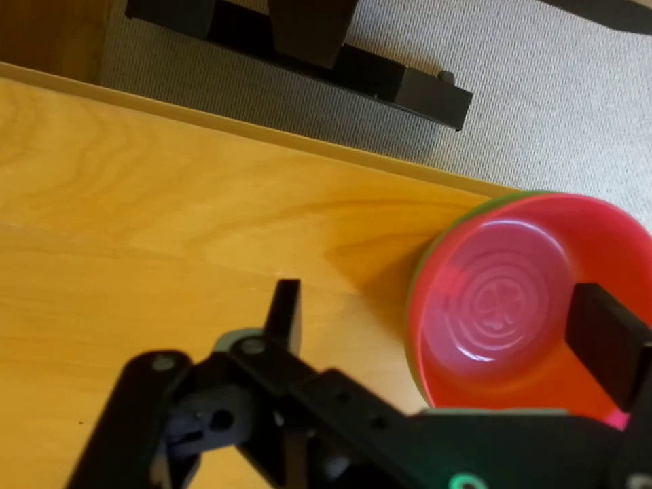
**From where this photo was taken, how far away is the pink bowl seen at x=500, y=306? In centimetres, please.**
About 25.2 cm.

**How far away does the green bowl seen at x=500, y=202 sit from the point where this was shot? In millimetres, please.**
About 207 mm.

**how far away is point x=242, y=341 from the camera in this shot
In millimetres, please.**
About 115 mm.

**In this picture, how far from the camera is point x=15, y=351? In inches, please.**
About 9.8 in.

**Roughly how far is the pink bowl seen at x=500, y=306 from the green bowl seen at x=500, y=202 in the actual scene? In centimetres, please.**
About 6.9 cm.

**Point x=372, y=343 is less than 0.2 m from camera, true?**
No.

